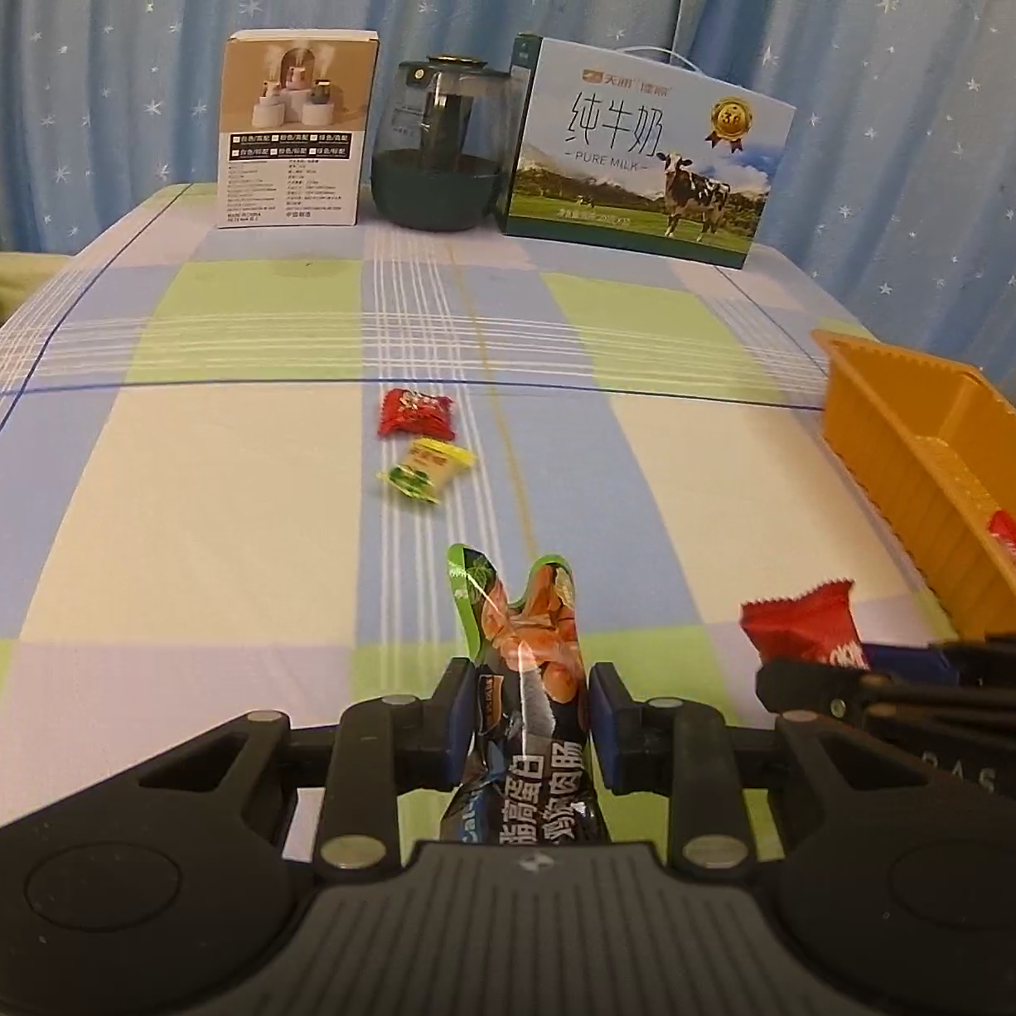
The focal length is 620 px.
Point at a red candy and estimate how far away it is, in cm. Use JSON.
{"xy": [406, 409], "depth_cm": 30.6}
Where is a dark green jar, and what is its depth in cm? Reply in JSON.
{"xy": [442, 133], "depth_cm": 46.6}
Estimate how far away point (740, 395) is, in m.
0.413
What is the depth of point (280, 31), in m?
0.385
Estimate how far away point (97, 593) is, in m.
0.209
